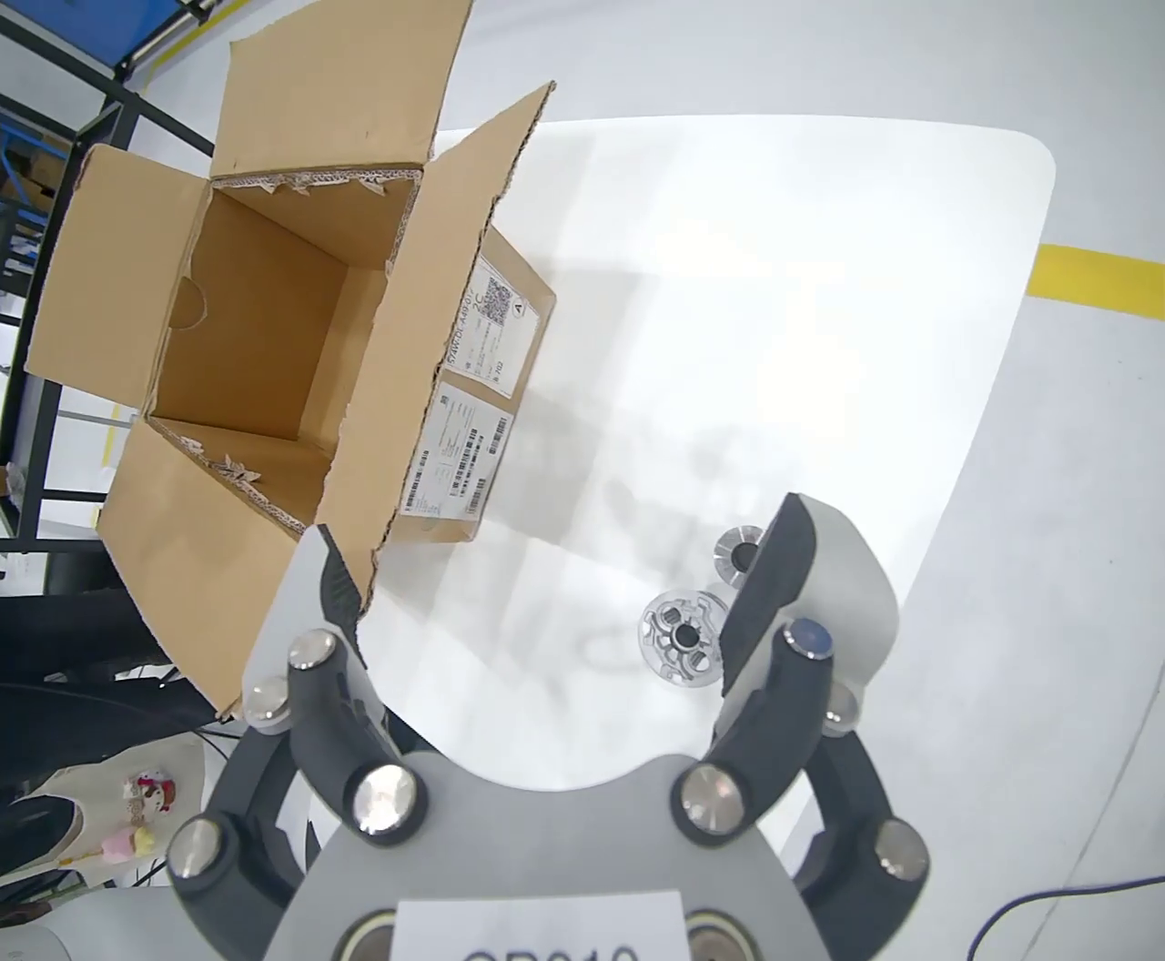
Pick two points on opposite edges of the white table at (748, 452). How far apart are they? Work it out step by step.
Physical span ≈ 31.5 cm
Edges: (529, 380), (941, 517)
Span in the image = √((941 - 529)² + (517 - 380)²) = 434 px
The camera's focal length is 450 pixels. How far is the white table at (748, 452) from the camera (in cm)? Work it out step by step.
Distance from the camera = focal length · physical span / span in the image = 450 · 31.5 / 434 = 32.7 cm
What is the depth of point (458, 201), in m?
0.208
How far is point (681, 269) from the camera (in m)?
0.344
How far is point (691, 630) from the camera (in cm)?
27.7
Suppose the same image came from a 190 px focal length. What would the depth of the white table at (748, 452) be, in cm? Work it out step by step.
Distance from the camera = focal length · physical span / span in the image = 190 · 31.5 / 434 = 13.8 cm
